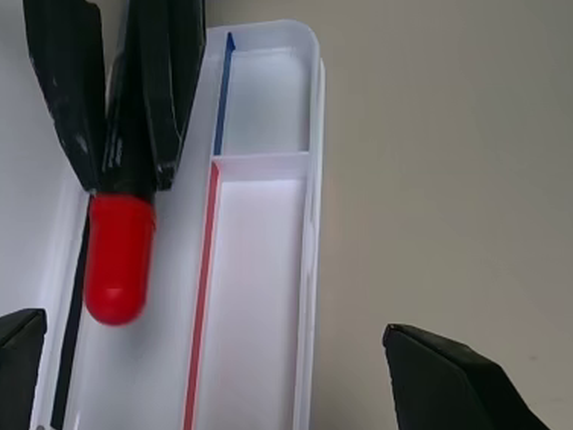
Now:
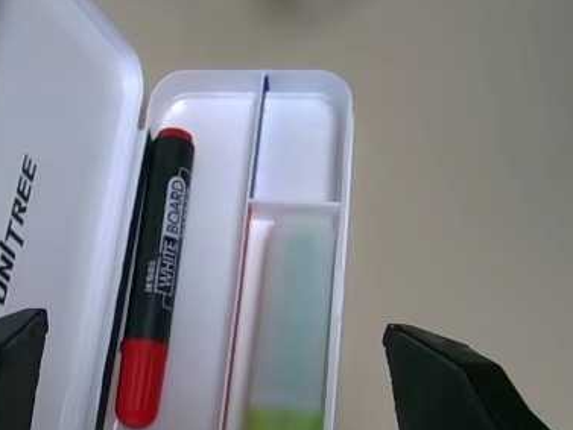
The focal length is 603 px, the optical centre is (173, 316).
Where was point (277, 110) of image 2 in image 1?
[242, 67]
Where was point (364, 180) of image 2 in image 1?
[337, 131]
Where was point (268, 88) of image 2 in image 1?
[232, 46]
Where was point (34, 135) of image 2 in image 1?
out of view
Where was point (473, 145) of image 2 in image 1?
[453, 86]
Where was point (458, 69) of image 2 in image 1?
[434, 10]
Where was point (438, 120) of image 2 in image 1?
[414, 64]
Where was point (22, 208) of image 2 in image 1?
out of view
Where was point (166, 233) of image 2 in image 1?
hidden
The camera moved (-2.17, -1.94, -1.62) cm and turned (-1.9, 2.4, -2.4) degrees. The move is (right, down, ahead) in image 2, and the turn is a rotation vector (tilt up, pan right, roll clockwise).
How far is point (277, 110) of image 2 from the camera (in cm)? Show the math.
In image 1: (242, 67)
Lens distortion: small
Corrected for the turn = (242, 67) rotated by (1.9, -2.4, 2.4) degrees = (228, 47)
Shift in y = 47 - 110 = -63 px
Pixels from centre = 47 - 316 = -269 px
Depth = (focal length · move down - pixels from centre · move ahead) / shift = (603 · (-1.94) - (-269) · (-1.62)) / (-63) = (-1169.82 - 435.78) / (-63) = -1605.6 / (-63) = 25.5 cm
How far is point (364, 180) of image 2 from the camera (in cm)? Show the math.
In image 1: (337, 131)
Lens distortion: small
Corrected for the turn = (337, 131) rotated by (1.9, -2.4, 2.4) degrees = (320, 118)
Shift in y = 118 - 180 = -62 px
Pixels from centre = 118 - 316 = -198 px
Depth = (focal length · move down - pixels from centre · move ahead) / shift = (603 · (-1.94) - (-198) · (-1.62)) / (-62) = (-1169.82 - 320.76) / (-62) = -1490.58 / (-62) = 24.0 cm
